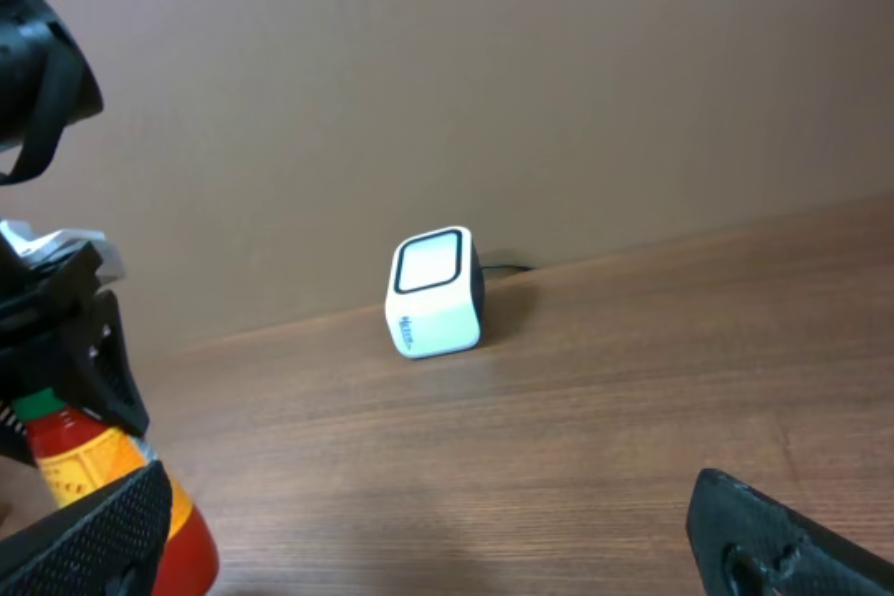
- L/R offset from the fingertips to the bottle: Left 0.168 metres.
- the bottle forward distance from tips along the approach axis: 0.132 metres.
